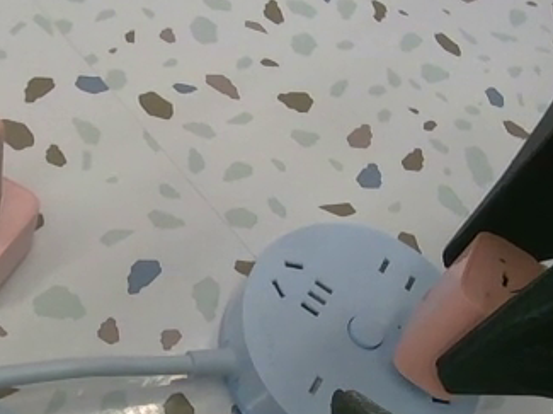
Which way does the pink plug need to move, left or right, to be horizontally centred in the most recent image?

left

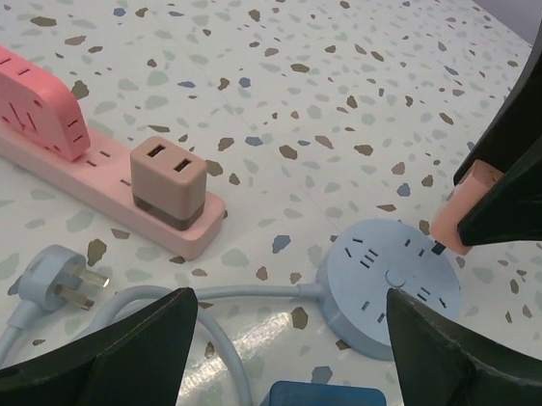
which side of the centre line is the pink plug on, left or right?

left

